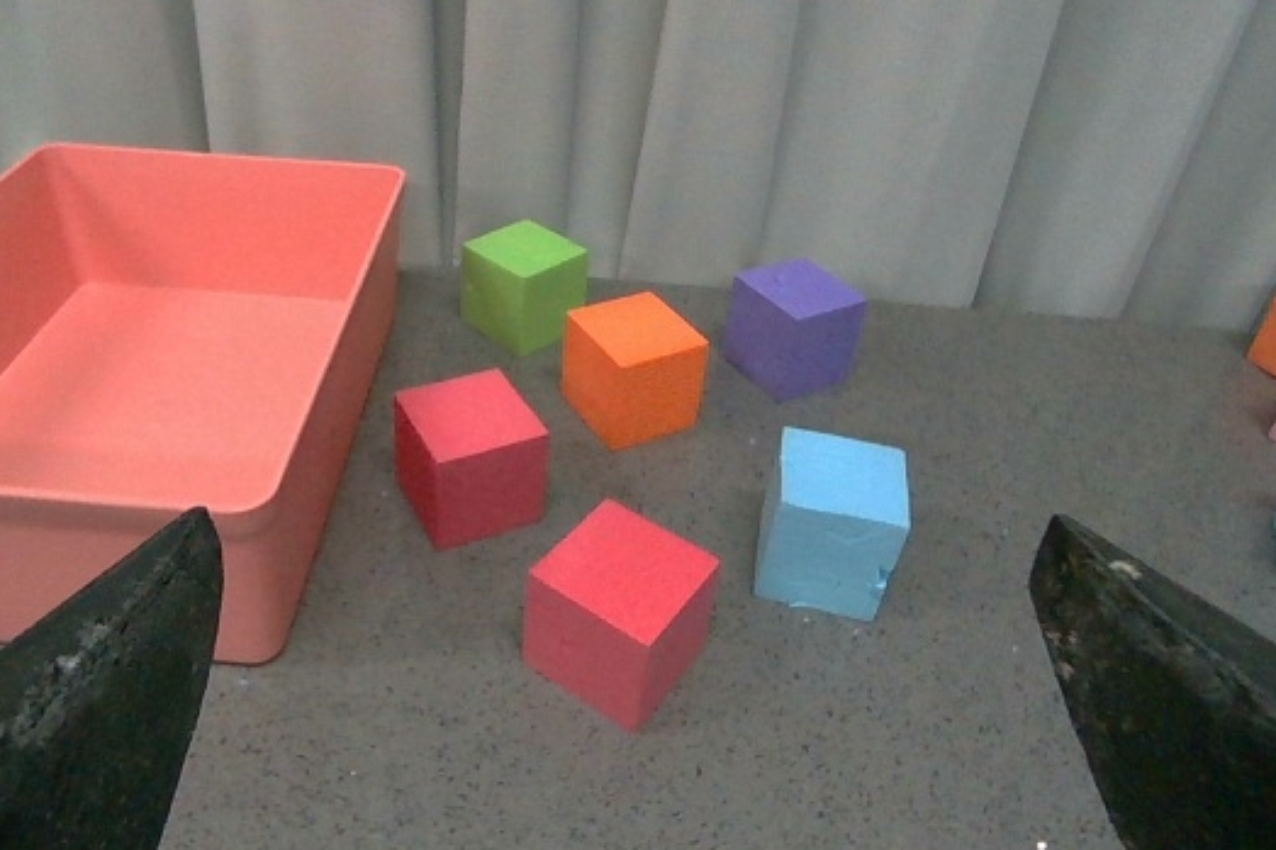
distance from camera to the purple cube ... 584 millimeters
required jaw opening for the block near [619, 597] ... 80 millimeters
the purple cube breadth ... 80 millimeters
